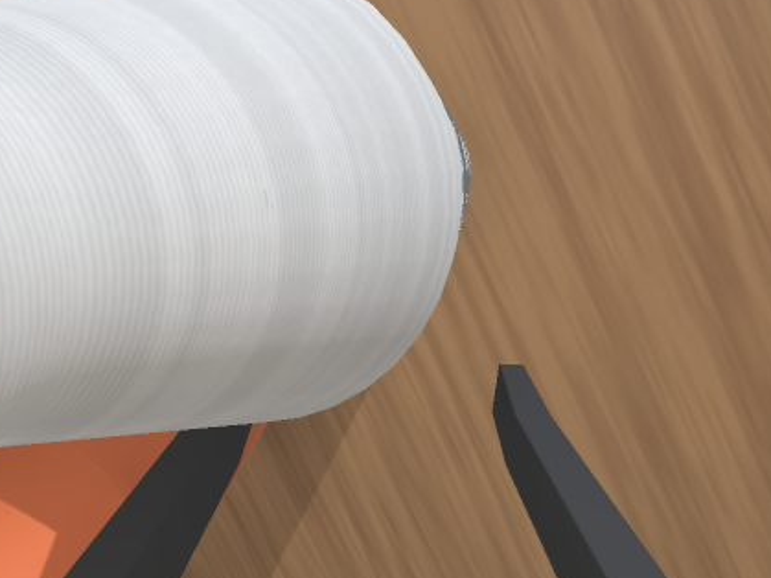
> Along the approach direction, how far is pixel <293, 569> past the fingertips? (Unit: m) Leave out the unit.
0.042
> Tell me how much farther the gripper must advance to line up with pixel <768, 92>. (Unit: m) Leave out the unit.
0.079
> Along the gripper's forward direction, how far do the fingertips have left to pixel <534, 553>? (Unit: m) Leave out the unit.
0.030
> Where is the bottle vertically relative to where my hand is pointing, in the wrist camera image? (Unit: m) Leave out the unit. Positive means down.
-0.080
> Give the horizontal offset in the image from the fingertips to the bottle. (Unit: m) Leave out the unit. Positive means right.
-0.011
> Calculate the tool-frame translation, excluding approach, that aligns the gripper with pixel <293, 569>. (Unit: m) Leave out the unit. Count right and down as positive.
[-0.043, 0.164]
